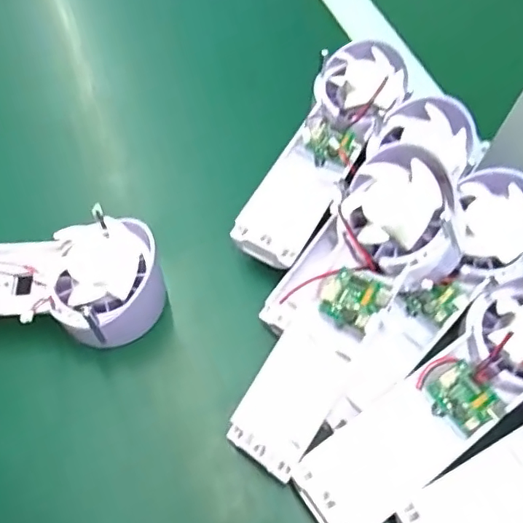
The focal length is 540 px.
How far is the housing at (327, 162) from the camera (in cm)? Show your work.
Edge pixels: (383, 41), (265, 264)
Real size ≈ 16.3 cm
Apparent size = √((383 - 265)² + (264 - 41)²) = 252 px
Distance = focal length × real size / apparent size = 540 × 16.3 / 252 = 34.9 cm
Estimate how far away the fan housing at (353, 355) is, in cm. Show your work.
Edge pixels: (399, 298), (259, 465)
Real size ≈ 11.4 cm
Apparent size = √((399 - 259)² + (465 - 298)²) = 218 px
Distance = focal length × real size / apparent size = 540 × 11.4 / 218 = 28.2 cm
